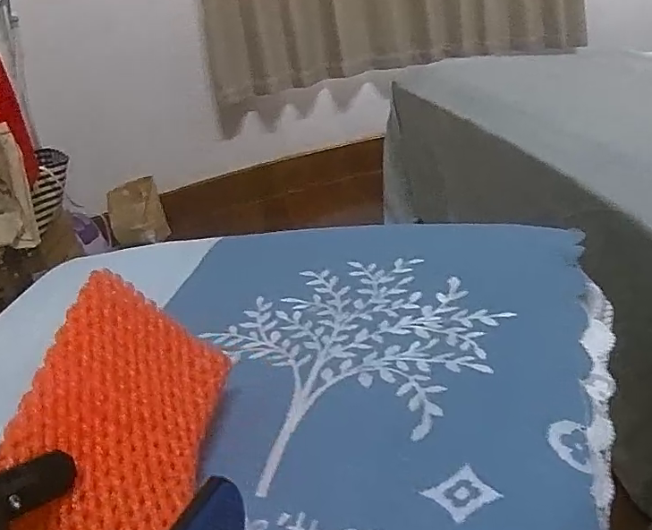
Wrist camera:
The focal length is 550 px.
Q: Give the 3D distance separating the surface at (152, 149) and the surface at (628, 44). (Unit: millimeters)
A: They're about 2142 mm apart.
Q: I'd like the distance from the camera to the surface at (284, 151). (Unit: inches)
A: The camera is 87.3 in from the surface at (284, 151).
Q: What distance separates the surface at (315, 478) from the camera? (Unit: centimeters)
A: 24.6 cm, roughly.
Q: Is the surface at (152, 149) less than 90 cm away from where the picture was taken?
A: nope
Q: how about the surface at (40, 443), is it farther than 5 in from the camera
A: yep
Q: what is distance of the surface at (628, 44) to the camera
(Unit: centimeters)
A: I'd say 213.9 cm.
